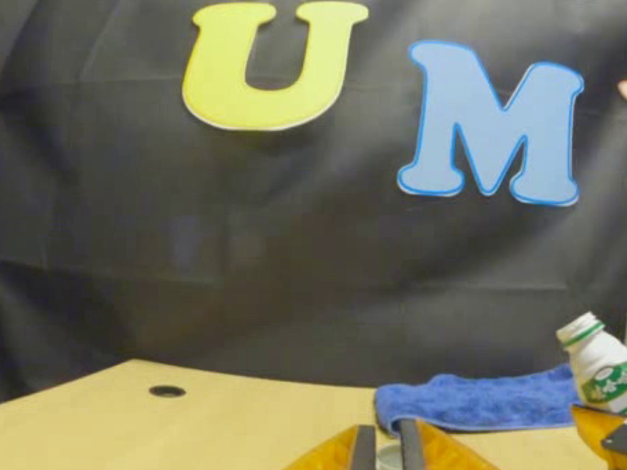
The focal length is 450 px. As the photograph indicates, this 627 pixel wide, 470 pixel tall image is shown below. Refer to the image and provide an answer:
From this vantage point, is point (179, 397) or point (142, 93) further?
point (142, 93)

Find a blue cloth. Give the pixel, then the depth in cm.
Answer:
(477, 403), 55.2 cm

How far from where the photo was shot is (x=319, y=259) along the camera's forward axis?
2.397 feet

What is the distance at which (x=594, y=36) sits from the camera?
72.6 cm

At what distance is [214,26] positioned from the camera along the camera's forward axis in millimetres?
764

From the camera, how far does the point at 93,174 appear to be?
28.52 inches

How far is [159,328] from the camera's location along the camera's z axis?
2.436ft

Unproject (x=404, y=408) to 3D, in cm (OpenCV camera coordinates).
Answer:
(11.6, 26.9, 54.0)

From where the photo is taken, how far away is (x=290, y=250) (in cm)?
73.3

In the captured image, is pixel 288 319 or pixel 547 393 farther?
pixel 288 319

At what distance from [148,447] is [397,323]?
466mm

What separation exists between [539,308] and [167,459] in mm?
658

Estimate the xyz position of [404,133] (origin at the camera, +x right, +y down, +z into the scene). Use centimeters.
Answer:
(15.5, -20.2, 72.9)

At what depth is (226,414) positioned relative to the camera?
557 millimetres

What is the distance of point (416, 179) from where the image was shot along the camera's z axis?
724 millimetres

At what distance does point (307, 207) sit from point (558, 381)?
0.549 meters

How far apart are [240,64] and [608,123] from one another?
745 mm

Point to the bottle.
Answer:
(612, 381)

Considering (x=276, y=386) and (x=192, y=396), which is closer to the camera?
(x=192, y=396)
